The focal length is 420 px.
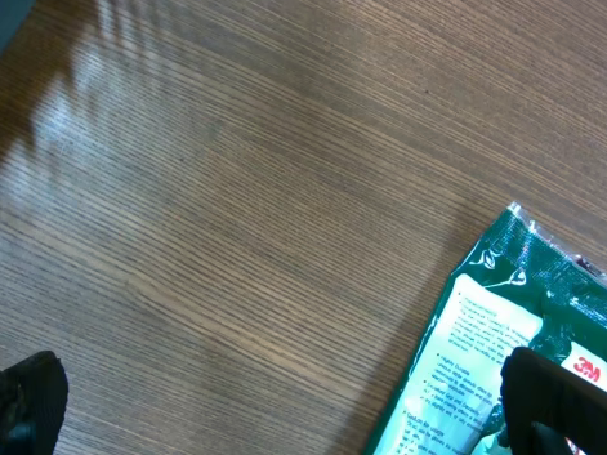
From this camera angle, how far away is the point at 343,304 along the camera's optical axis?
22.2cm

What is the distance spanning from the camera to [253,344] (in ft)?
0.694

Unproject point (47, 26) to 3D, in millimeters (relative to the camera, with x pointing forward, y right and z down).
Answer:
(201, -128, -100)

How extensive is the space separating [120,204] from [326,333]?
0.123 meters

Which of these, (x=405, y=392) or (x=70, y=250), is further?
(x=405, y=392)

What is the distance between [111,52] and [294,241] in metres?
0.134

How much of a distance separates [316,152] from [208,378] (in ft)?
0.421

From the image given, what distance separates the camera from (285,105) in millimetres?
222

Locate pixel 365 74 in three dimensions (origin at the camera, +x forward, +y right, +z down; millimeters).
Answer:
(232, 34, -85)

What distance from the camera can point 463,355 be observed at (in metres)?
0.224

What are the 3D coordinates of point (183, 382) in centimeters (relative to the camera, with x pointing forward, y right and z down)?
(20.4, -5.9, 7.6)

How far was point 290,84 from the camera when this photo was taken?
22.4 centimetres

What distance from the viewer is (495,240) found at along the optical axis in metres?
0.236

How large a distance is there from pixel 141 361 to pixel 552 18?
30.5cm

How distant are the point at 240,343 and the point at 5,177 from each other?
14.0cm

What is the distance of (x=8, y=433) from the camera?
0.074m

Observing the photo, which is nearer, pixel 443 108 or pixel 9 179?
pixel 9 179

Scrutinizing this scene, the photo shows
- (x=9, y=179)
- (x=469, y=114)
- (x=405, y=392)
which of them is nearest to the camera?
(x=9, y=179)

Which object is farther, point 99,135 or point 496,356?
point 496,356

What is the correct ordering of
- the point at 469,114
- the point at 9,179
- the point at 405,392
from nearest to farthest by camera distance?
the point at 9,179 → the point at 405,392 → the point at 469,114

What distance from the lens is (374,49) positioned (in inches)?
9.21

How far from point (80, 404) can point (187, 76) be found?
0.170 metres

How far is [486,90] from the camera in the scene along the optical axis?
246mm
